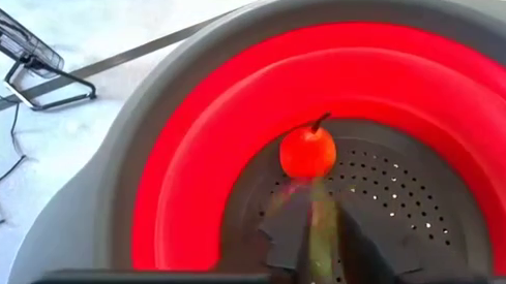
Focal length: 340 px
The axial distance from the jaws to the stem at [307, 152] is 68 mm.
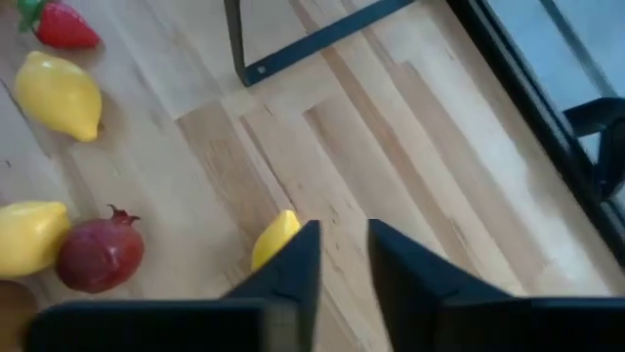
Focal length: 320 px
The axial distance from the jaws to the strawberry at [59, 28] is 149 mm.
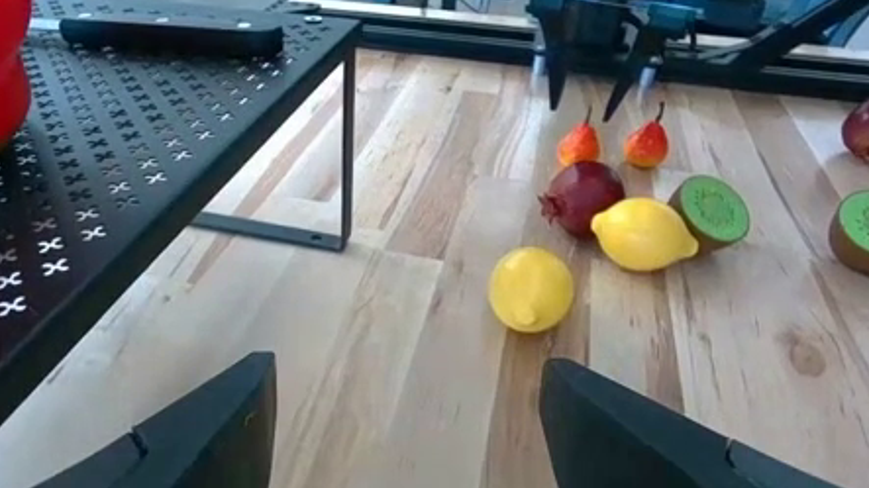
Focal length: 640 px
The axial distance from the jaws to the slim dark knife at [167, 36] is 209 mm.
